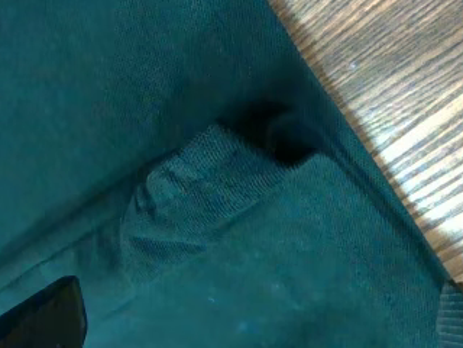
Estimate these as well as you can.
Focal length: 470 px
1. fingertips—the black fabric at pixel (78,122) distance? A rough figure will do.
11 cm
